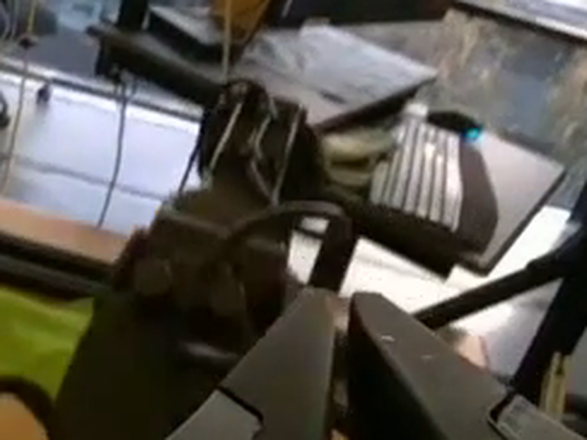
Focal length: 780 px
How far is the spot at column 525, row 184 from me, looking through this camera? I need it in feet. approx. 4.7 ft
Can you see whether the spot at column 503, row 213 or the spot at column 547, row 49 is farther from the camera? the spot at column 547, row 49
The spot at column 112, row 221 is further than the spot at column 167, row 93 by how much? I need it in feet. approx. 4.5 ft
